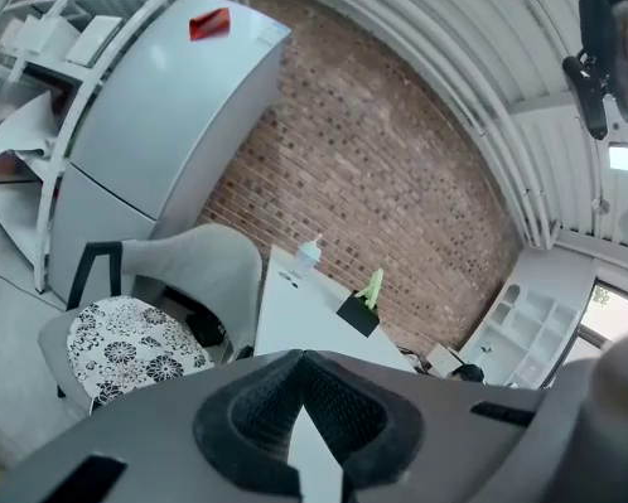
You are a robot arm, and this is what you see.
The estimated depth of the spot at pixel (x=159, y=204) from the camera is 0.5 m.
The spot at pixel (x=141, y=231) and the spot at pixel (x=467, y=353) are 3.2 m apart.
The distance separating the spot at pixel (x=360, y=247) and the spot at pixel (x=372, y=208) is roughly 0.3 m.
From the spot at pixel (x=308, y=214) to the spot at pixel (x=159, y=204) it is 0.9 m.
